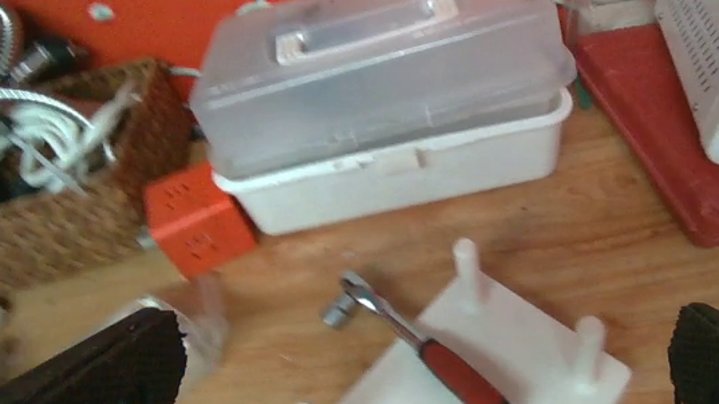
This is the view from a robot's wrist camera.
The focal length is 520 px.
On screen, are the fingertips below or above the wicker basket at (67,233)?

The fingertips appear below the wicker basket at (67,233) in the photo.

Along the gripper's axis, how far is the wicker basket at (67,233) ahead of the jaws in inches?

Looking down the gripper's axis, the fingertips are behind the wicker basket at (67,233) by 9.4 in.

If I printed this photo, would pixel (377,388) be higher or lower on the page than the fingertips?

Pixel (377,388) is lower in the photo.

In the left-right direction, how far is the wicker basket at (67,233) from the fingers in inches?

Relative to the jaws, the side-to-side position of the wicker basket at (67,233) is 10.6 in left.

